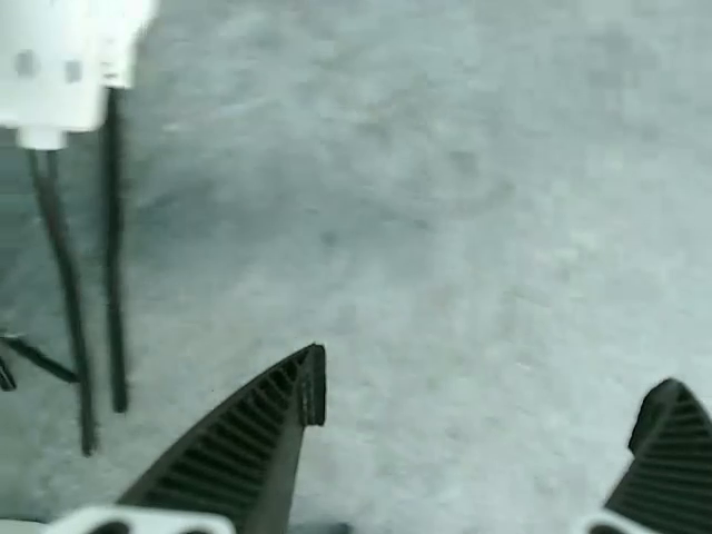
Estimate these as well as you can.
Looking at pixel (386, 110) and pixel (601, 427), the camera sits closer to pixel (386, 110).
Pixel (172, 327) sits 7.8 inches from the camera.
From where the picture was taken, pixel (33, 272) is about 7.6 inches away.
The vector from pixel (678, 180) to pixel (33, 272) has a length of 9.4 inches.
Along the camera's viewing axis, pixel (481, 236) is 7.2 inches out.
From the viewpoint of this photo, pixel (330, 217) is 7.2 inches away.
